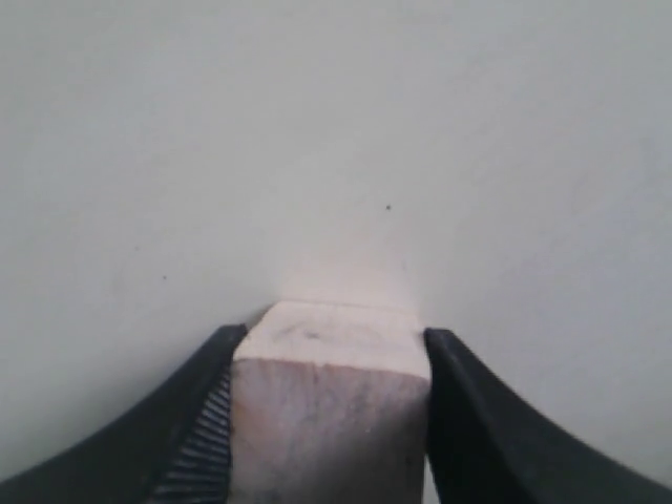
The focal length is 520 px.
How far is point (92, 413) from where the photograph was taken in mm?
151

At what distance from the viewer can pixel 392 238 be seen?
13.2 centimetres

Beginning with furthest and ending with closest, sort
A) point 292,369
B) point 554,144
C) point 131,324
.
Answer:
point 131,324
point 554,144
point 292,369

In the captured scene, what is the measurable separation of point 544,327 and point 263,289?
73mm

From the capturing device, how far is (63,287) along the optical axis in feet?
0.480

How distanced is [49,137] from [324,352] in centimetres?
9.7

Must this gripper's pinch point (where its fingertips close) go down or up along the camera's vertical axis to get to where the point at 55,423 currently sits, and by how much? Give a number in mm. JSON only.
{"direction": "down", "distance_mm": 25}

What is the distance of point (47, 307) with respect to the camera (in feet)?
0.485

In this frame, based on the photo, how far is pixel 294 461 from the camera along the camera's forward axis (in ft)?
0.221

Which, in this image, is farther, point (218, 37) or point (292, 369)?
point (218, 37)

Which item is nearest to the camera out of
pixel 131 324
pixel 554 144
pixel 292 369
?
pixel 292 369

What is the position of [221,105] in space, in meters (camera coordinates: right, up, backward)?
(-0.029, 0.032, -0.133)

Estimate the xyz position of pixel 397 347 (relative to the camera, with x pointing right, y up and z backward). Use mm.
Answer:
(13, -25, -108)

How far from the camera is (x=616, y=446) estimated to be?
5.23 inches

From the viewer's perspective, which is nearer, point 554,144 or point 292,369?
point 292,369

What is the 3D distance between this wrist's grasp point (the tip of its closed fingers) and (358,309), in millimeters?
19

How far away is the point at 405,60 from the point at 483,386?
0.255 ft

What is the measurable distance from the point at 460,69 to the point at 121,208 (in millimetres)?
95

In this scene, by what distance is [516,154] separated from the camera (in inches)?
4.95

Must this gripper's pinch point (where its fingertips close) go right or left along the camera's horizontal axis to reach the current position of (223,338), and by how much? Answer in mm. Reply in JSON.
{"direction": "left", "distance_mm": 25}

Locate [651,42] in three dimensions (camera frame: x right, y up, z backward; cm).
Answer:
(7.2, 4.2, -11.9)

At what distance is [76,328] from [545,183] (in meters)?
0.132

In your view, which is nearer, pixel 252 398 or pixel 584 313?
pixel 252 398

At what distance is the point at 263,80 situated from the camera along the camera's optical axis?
131 millimetres

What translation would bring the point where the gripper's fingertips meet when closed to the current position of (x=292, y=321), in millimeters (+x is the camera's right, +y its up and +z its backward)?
(-11, 10, 0)

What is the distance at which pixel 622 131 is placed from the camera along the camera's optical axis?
0.122m

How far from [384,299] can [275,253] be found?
0.103 ft
